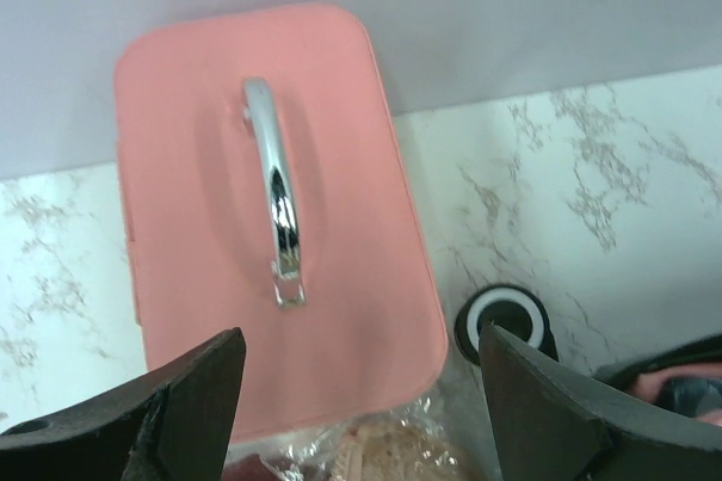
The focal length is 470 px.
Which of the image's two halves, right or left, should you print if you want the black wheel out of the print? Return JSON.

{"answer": "left"}

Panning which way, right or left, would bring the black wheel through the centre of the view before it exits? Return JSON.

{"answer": "right"}

